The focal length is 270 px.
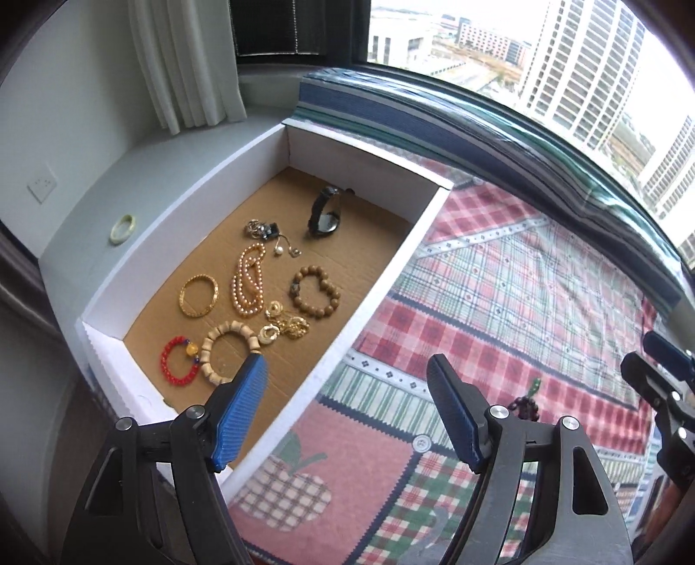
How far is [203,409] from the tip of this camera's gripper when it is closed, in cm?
7.4

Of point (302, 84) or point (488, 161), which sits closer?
point (488, 161)

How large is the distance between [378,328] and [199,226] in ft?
1.013

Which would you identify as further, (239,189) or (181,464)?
(239,189)

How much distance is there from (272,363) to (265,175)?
12.64 inches

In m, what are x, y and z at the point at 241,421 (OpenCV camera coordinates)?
(-0.037, 0.048, 0.083)

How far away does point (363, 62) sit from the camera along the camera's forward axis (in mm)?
506

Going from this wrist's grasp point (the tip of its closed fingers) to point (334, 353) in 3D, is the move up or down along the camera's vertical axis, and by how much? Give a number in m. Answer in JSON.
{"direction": "down", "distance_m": 0.021}

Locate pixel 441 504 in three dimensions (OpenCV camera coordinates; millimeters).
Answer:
(117, 264, 232)

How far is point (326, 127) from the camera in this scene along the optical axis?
1.682 feet

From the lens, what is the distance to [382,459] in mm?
263

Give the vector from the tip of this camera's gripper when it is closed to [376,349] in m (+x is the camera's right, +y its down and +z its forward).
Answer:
(0.039, 0.041, 0.195)

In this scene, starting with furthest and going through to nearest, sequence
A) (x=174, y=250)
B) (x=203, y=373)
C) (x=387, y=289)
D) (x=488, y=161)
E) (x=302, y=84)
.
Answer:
(x=302, y=84), (x=488, y=161), (x=174, y=250), (x=203, y=373), (x=387, y=289)

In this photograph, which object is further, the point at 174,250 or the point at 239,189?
the point at 239,189

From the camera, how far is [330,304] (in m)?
0.347

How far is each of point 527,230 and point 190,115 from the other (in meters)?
0.879

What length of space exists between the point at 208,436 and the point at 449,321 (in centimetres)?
33.2

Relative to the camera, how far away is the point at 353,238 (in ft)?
1.301

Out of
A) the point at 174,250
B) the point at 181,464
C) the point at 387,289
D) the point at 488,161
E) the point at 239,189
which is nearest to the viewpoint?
the point at 181,464

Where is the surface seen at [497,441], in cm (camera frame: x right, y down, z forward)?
(4.5, 4.5, 6.0)

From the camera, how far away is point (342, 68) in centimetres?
49.3

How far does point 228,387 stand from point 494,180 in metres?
0.590

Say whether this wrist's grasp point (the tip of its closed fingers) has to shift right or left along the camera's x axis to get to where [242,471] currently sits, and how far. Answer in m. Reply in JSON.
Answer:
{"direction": "left", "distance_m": 0.087}

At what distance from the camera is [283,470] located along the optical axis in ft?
0.834

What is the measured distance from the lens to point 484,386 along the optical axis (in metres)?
0.301

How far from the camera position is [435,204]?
1.019 feet

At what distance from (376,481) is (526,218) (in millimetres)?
500
